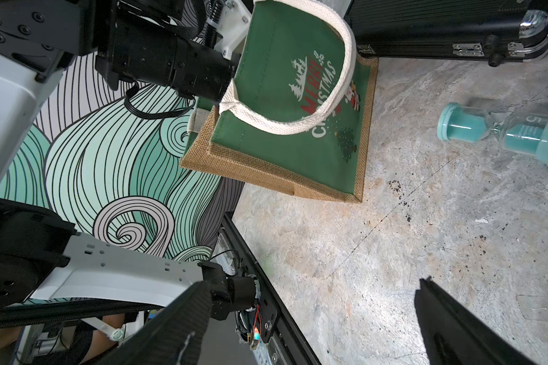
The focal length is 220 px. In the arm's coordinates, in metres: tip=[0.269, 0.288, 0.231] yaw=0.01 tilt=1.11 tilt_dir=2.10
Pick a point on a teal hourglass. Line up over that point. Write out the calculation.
Teal hourglass: at (503, 132)
Going straight down, the gripper lands at: (454, 284)
Offset right in the image ≈ 0.084 m
Offset up in the image ≈ 0.137 m
Image right, in the arm's axes = (cos(yaw), sin(yaw)) = (cos(0.01), sin(0.01)) = (1.000, 0.010)
Image up, in the arm's axes = (-sin(yaw), cos(yaw)) = (-0.010, 1.000)
Move = offset right × image right + offset up × image up = 0.084 × (1.000, 0.010) + 0.137 × (-0.010, 1.000) = (0.083, 0.138) m
New position = tip + move = (0.269, 0.288) + (0.083, 0.138) = (0.352, 0.426) m
Distance to move = √(0.083² + 0.138²) = 0.161 m
Lined up to begin with (within 0.02 m)? 0.161 ≥ 0.02, so no
